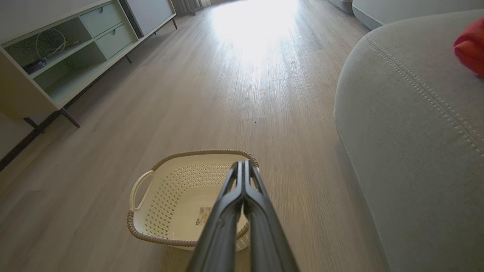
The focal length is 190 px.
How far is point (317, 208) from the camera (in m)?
0.482
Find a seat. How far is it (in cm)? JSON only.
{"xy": [408, 124], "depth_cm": 26.1}
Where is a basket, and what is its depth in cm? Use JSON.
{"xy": [143, 211], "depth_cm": 43.3}
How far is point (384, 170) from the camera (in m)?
0.319
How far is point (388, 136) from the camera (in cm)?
30.5
